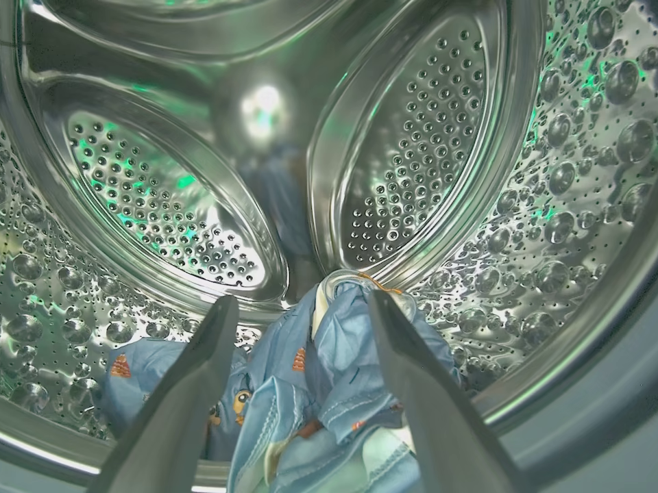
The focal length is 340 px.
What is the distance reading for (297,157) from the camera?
0.357 meters

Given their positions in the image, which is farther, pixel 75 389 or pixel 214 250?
pixel 214 250

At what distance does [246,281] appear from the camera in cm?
45.5

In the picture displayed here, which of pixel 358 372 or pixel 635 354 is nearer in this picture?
pixel 635 354

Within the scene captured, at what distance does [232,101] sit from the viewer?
0.329 meters

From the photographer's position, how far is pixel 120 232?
409mm

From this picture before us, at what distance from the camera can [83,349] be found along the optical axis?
0.289 m

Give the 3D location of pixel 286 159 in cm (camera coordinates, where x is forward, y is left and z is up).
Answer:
(35.7, 4.5, 9.3)

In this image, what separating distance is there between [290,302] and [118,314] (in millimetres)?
212

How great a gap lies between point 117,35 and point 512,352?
0.440 meters

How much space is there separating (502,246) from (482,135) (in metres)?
0.120

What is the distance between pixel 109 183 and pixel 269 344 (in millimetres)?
283

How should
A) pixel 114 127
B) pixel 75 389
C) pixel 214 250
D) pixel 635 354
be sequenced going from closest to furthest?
pixel 635 354
pixel 75 389
pixel 114 127
pixel 214 250

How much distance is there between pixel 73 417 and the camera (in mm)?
240

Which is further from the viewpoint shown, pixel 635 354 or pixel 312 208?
pixel 312 208

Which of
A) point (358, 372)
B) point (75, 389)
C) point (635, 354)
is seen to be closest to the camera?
point (635, 354)

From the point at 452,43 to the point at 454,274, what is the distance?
226 mm

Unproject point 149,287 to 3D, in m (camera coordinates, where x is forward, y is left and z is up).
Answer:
(0.412, 0.233, -0.052)

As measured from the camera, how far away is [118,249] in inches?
15.98

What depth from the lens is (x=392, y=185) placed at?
395mm

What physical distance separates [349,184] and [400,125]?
0.079 m

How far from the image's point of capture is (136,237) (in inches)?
16.42

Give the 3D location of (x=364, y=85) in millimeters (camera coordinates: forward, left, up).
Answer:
(333, -33, 155)
